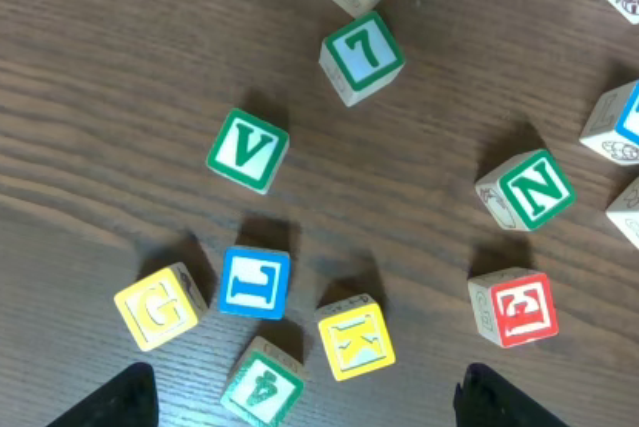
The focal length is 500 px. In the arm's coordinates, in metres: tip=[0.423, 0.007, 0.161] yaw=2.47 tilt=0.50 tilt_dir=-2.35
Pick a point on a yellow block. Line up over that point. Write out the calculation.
Yellow block: pixel (353, 330)
Spot straight below the gripper: (285, 301)
Error right in the picture ~ 0.032 m
Error up in the picture ~ -0.014 m
Picture right, in the arm's axes = (cos(yaw), sin(yaw)) = (cos(2.47), sin(2.47)) = (-0.783, 0.622)
Picture up, in the arm's axes = (-sin(yaw), cos(yaw)) = (-0.622, -0.783)
Move = error right * picture right + error up * picture up = 0.032 * (-0.783, 0.622) + (-0.014) * (-0.622, -0.783) = (-0.016, 0.031) m
New position = tip + move = (0.423, 0.007) + (-0.016, 0.031) = (0.407, 0.038) m
Distance to move = sqrt((-0.016)**2 + 0.031**2) = 0.035 m
Lined up to begin with (within 0.02 m)? 0.035 >= 0.02, so no
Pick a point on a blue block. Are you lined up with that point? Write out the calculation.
Blue block: pixel (257, 268)
Spot straight below the gripper: (285, 301)
Error right in the picture ~ -0.013 m
Error up in the picture ~ 0.014 m
Picture right, in the arm's axes = (cos(yaw), sin(yaw)) = (cos(2.47), sin(2.47)) = (-0.783, 0.622)
Picture up, in the arm's axes = (-sin(yaw), cos(yaw)) = (-0.622, -0.783)
Move = error right * picture right + error up * picture up = -0.013 * (-0.783, 0.622) + 0.014 * (-0.622, -0.783) = (0.001, -0.019) m
New position = tip + move = (0.423, 0.007) + (0.001, -0.019) = (0.424, -0.012) m
Distance to move = sqrt(0.001**2 + (-0.019)**2) = 0.019 m
Lined up (within 0.02 m)? 0.019 < 0.02, so yes
